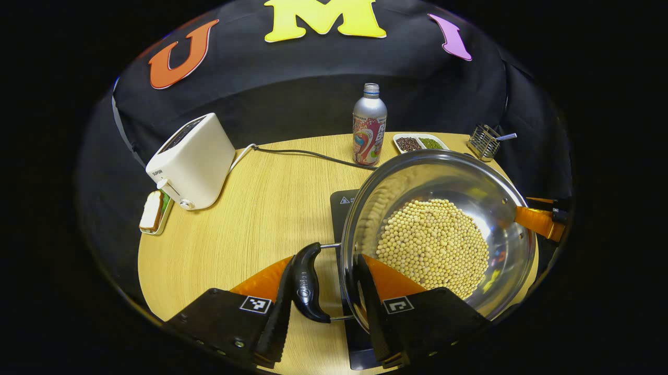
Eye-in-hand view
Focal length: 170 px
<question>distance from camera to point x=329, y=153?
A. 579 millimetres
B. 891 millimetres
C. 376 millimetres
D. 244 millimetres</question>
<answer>C.</answer>
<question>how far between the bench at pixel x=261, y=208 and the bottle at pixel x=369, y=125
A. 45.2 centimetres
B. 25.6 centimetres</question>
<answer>B.</answer>
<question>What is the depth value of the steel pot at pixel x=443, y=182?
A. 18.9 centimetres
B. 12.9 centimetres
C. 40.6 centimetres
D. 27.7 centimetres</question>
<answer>A.</answer>
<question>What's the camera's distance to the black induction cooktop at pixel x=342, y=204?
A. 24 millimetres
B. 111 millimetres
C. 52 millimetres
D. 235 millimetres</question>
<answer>D.</answer>
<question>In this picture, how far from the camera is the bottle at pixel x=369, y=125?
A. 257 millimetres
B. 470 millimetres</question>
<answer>A.</answer>
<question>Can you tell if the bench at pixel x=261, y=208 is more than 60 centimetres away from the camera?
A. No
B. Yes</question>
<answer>A.</answer>
